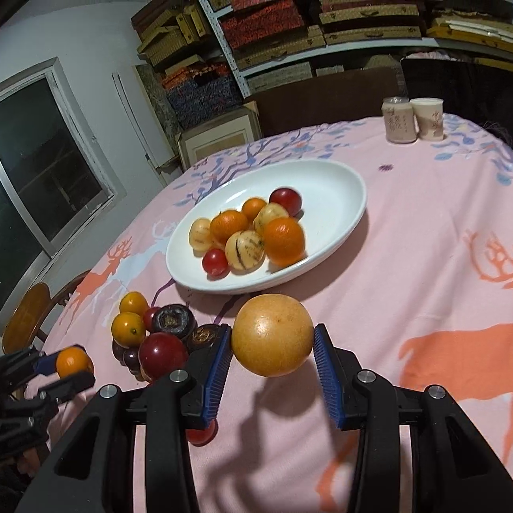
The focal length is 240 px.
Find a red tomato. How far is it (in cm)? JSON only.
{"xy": [284, 196], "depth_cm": 26.7}
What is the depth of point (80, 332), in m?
0.285
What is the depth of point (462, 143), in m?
0.315
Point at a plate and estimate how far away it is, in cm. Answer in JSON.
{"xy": [332, 191], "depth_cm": 30.1}
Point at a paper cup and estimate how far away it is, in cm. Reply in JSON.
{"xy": [429, 109], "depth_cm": 31.6}
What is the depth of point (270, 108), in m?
1.193
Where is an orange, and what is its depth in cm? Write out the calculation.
Pixel: (284, 237)
Edge pixels: (264, 244), (305, 239)
Span in pixels = √((305 − 264)² + (244 − 239)²) = 41 px
Real span ≈ 3.6 cm
Distance from the camera = focal length × real span / span in pixels = 240 × 3.6 / 41 = 21.1 cm
